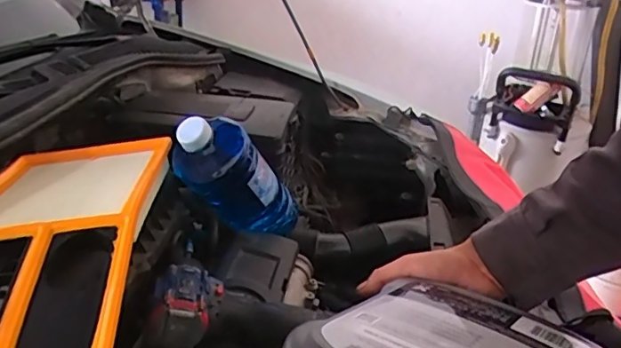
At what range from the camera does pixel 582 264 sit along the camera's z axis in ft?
1.594

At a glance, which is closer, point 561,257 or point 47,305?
point 47,305

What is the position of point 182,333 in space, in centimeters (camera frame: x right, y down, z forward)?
(-12.3, 15.3, 51.0)

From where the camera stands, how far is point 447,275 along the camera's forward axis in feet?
1.736

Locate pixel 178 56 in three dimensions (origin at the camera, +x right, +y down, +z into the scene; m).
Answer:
(-0.299, -0.266, 1.201)

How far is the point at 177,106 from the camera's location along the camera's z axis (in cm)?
102.9

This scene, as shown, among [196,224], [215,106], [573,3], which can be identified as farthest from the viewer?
[573,3]

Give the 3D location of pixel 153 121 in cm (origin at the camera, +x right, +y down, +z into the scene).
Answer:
(-28.4, -9.6, 96.0)

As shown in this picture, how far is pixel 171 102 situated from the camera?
105.5 cm

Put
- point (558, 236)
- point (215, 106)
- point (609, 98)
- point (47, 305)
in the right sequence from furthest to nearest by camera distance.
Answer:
point (609, 98), point (215, 106), point (558, 236), point (47, 305)

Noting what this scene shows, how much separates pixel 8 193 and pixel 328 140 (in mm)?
799

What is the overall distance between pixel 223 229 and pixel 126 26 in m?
0.871

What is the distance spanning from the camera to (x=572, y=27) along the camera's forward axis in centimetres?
185.5

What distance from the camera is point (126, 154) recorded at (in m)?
0.678

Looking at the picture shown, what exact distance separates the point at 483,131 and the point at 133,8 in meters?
1.299

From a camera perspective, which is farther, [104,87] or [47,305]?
[104,87]

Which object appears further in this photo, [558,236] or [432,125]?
[432,125]

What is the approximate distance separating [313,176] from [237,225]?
1.711 feet

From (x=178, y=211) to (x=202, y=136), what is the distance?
112 mm

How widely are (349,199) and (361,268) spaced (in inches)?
16.33

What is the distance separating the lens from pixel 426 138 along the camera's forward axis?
112.5cm

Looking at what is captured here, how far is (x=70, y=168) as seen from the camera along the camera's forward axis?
2.134 ft

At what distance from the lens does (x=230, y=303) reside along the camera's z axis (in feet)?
1.828
